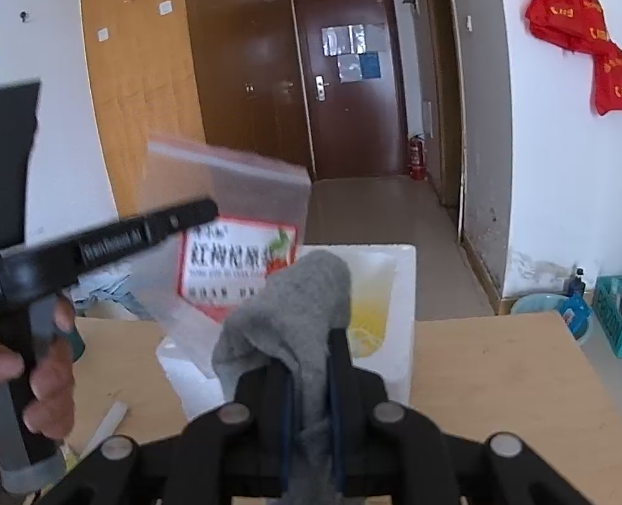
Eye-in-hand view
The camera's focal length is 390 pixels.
### depth from camera for the spot at x=567, y=52
Measure in feet. No need to be exact.
I'd say 4 ft.

### Camera distance of the spot at x=93, y=283, in feet? No need to be exact.
I'd estimate 5 ft.

### Tell me the distance between the camera and the spot at x=187, y=412. Measure in feet. No need to be exact.
It's 1 ft away.

### What's the depth to the spot at x=153, y=106, in feet? No need to be exact.
5 ft.

### What's the range from the camera to the spot at x=494, y=24, in feet? No need to be exact.
4 ft or so.

### From where the camera is, is the spot at x=316, y=40 the more distant one compared to the spot at x=28, y=96?
Yes

### what's the real distance the spot at x=93, y=283 to the spot at x=153, y=106
Measure in feet. No need to be exact.
They're about 3 ft apart.

### Distance of the spot at x=28, y=96 relative to the spot at x=567, y=52, in feet? No need to be exact.
About 5 ft apart.

